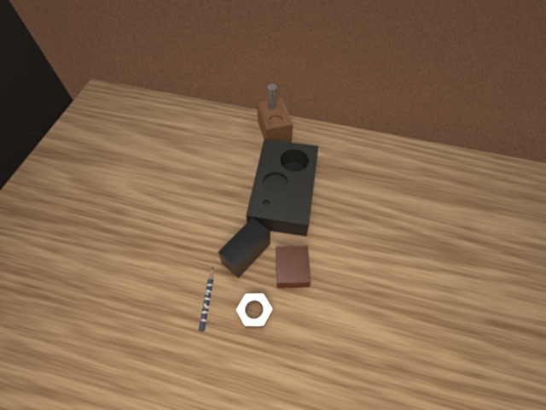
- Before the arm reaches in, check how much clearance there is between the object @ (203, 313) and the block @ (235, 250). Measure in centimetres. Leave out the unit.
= 1.2
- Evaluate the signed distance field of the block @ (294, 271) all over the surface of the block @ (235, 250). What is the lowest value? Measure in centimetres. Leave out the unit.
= 1.4
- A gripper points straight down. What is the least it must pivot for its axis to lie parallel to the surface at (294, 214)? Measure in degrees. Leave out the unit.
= 90
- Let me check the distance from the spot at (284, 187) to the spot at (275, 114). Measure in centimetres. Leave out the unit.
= 14.0
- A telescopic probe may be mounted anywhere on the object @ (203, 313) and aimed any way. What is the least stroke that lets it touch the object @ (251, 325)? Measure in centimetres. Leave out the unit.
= 3.9
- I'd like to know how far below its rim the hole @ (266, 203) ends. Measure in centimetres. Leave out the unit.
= 0.5
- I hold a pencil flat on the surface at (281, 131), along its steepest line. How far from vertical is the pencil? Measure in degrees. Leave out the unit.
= 1
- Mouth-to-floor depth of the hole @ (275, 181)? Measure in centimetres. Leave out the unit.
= 0.8
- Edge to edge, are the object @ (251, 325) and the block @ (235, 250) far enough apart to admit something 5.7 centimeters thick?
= No
